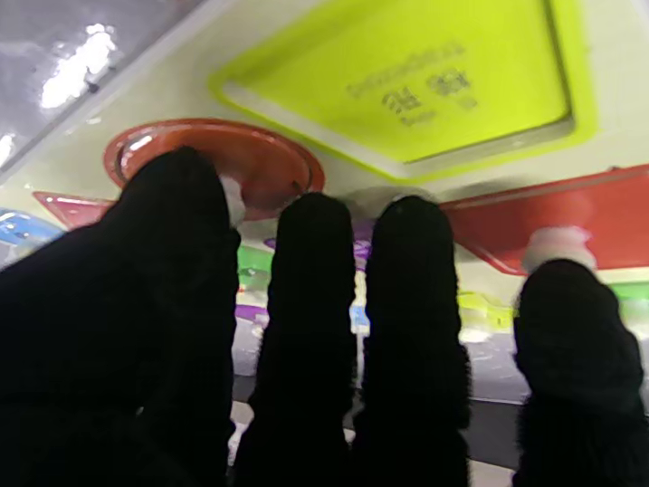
| point-to-point distance the board at (632,108)–pixel (310,257) | 62 mm |
| point-to-point distance pixel (577,92)–pixel (505,170) | 23 mm |
| point-to-point distance pixel (481,198)–pixel (542,145) | 21 mm |
| point-to-point distance pixel (605,100)–pixel (335,187) | 52 mm |
| proximity winner pixel (335,187) vs pixel (605,100) | pixel (605,100) |
| the board at (632,108) distance to camera | 81 mm |
